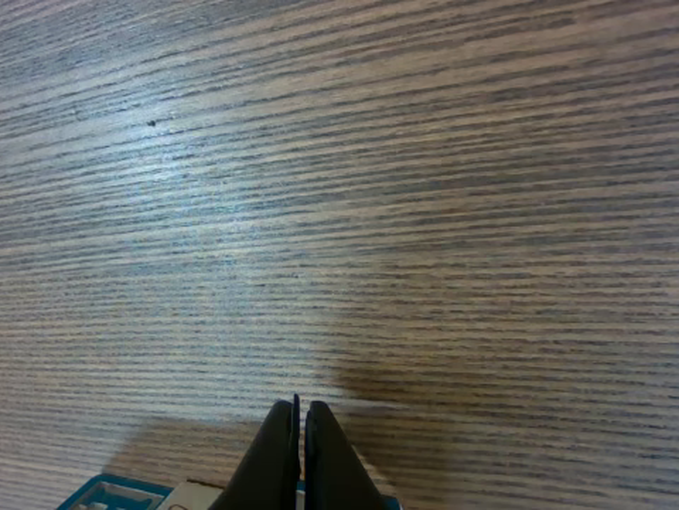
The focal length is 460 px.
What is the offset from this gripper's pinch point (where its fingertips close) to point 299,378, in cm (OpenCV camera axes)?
(-0.2, -0.5, 1.5)

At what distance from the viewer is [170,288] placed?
11.4 centimetres

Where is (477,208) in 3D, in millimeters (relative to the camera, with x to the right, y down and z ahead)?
(27, -9, 92)

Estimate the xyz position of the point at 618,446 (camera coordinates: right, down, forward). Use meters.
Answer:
(0.055, 0.038, 0.094)

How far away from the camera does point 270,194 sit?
0.336ft

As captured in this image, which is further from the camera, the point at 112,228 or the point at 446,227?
the point at 112,228

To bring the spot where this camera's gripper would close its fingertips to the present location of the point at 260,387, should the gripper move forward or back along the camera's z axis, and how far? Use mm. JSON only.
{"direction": "forward", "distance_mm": 18}

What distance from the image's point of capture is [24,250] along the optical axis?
0.407 ft

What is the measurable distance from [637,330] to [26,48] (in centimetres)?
15.4

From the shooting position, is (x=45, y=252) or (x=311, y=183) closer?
(x=311, y=183)

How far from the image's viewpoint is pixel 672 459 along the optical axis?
9.2 cm

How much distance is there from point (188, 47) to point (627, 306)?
104 mm

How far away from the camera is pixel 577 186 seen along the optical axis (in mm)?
87

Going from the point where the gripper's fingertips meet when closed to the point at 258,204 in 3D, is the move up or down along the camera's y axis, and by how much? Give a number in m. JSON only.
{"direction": "up", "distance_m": 0.046}

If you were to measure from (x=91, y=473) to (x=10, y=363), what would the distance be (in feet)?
0.139

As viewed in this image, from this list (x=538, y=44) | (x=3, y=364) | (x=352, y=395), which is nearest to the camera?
(x=538, y=44)

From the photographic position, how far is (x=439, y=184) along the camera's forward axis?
3.67 inches

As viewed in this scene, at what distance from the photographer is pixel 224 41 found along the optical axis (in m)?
0.098

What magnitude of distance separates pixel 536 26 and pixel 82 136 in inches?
4.14

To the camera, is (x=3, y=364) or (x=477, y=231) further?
(x=3, y=364)

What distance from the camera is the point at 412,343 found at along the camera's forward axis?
0.101 m

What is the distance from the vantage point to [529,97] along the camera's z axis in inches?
3.40

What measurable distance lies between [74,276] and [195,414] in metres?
0.051

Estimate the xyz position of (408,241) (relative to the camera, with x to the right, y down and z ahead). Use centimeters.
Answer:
(1.4, -0.3, 9.7)

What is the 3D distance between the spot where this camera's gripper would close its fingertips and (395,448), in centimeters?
2.6

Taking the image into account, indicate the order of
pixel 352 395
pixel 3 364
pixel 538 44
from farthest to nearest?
pixel 3 364 > pixel 352 395 > pixel 538 44

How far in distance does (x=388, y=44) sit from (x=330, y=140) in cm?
2.2
